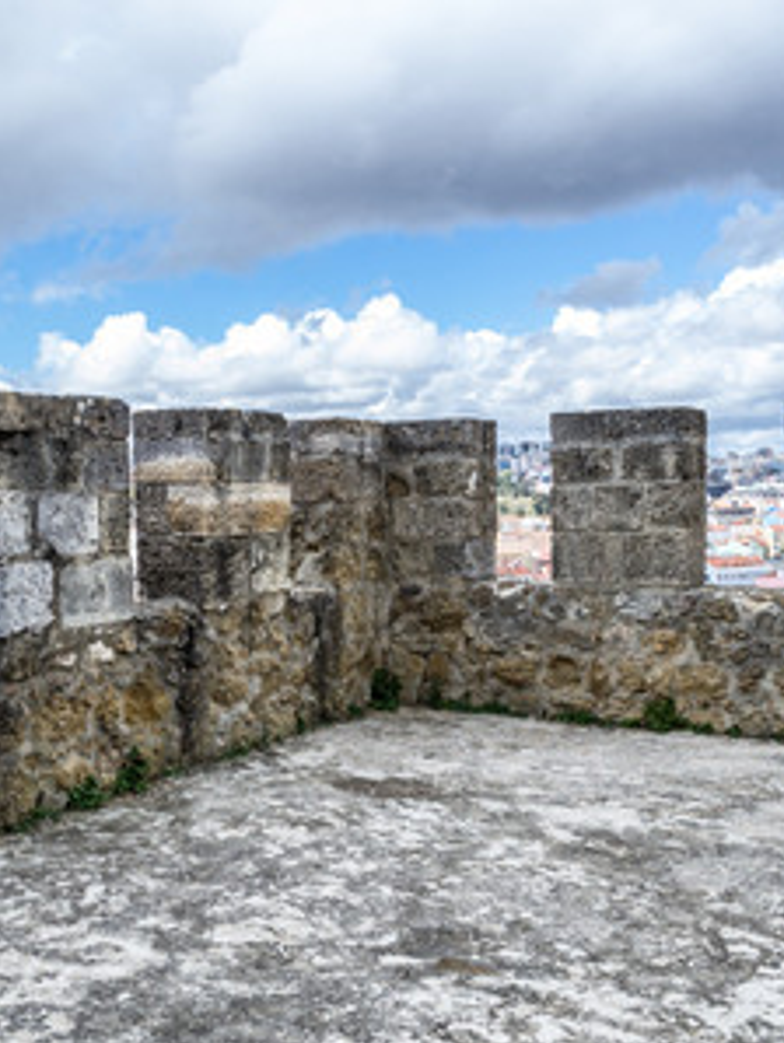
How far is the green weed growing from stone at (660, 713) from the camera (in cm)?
732.4
